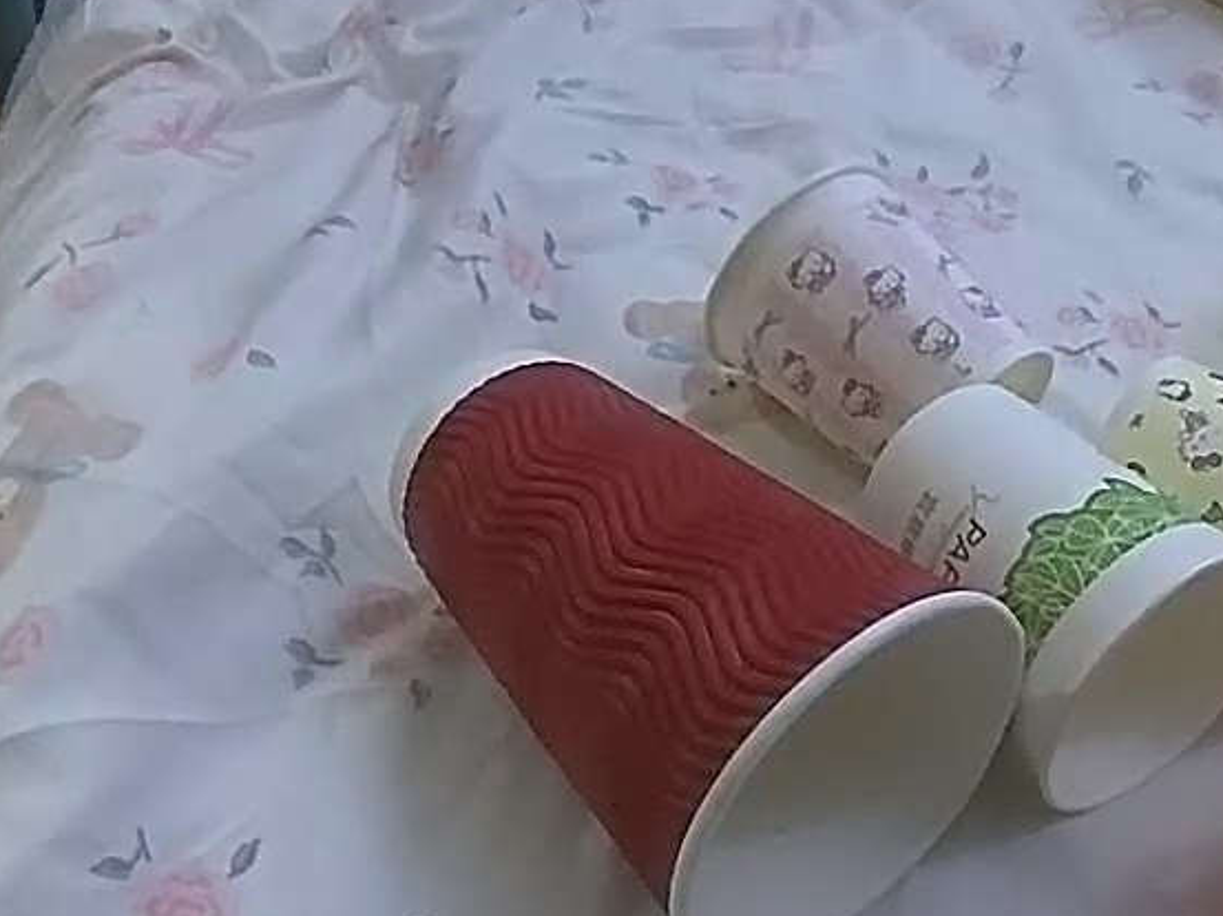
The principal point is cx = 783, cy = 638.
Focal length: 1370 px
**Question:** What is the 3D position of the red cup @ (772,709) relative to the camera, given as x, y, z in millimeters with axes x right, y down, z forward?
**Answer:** (-4, 21, 217)

